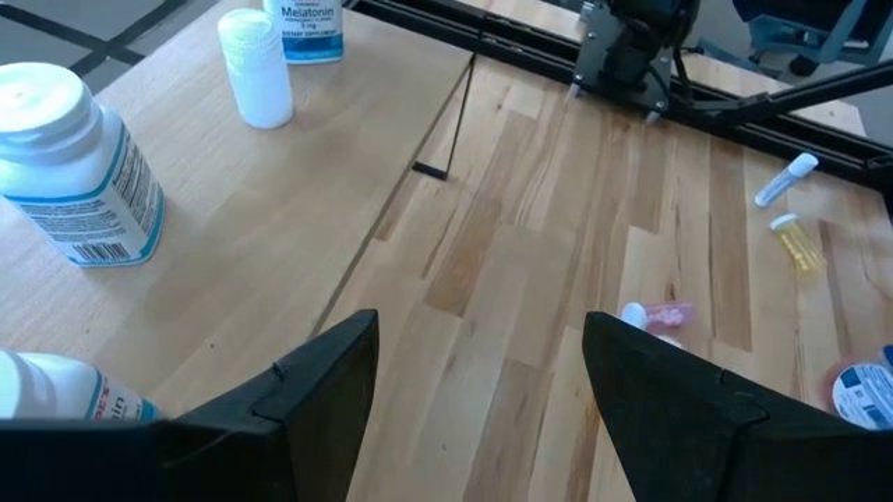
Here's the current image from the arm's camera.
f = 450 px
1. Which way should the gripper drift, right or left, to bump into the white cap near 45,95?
Left.
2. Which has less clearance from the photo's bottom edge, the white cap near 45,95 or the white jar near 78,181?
The white jar.
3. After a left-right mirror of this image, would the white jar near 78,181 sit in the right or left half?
Right.
